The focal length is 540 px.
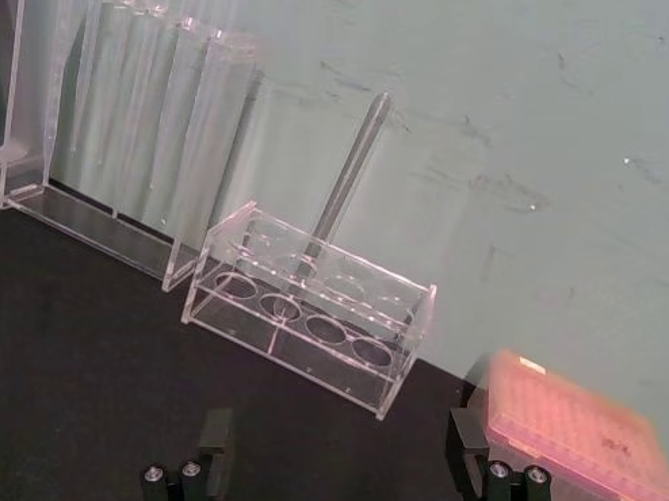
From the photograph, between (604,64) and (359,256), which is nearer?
(604,64)

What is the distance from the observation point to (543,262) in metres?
0.387

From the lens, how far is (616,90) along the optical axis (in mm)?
337

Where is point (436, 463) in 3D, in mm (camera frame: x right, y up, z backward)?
(66, -138, -345)

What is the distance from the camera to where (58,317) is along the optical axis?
12.83 inches

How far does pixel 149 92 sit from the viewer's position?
409 millimetres

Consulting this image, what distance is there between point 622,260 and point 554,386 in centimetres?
9.9

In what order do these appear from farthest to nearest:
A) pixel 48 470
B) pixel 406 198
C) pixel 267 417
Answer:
pixel 406 198
pixel 267 417
pixel 48 470

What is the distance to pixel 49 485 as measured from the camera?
9.29 inches

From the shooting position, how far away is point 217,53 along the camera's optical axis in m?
0.335

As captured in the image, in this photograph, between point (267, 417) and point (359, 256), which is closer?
point (267, 417)

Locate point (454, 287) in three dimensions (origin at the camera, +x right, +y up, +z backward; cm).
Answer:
(9.2, -2.9, -41.2)

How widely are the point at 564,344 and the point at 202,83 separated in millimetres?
336

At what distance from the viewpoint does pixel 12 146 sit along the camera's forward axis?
0.387 meters

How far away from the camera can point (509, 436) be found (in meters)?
0.325

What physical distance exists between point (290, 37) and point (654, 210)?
27.3 centimetres

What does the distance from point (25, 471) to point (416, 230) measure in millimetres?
288

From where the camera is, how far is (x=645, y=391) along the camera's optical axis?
0.402 metres

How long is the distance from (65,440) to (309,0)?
12.21 inches

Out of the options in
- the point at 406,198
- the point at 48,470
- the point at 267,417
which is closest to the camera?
the point at 48,470

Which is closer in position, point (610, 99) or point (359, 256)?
point (610, 99)

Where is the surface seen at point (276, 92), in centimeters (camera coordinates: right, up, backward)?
(-4.3, 11.7, -39.4)

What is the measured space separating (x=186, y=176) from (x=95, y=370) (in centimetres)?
18.5
